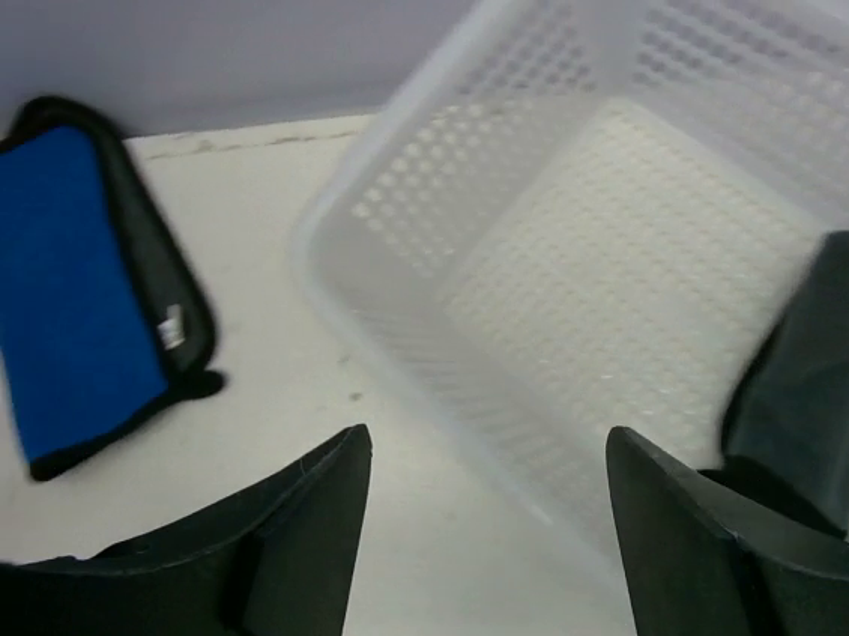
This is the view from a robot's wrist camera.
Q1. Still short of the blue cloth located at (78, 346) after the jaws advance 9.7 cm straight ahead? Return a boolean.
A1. true

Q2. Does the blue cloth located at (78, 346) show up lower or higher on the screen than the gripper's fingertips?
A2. higher

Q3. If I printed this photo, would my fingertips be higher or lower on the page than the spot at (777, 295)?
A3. lower

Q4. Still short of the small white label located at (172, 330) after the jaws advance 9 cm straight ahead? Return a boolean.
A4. true

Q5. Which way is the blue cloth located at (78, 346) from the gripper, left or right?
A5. left

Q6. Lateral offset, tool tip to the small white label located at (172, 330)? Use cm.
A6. left: 22.8

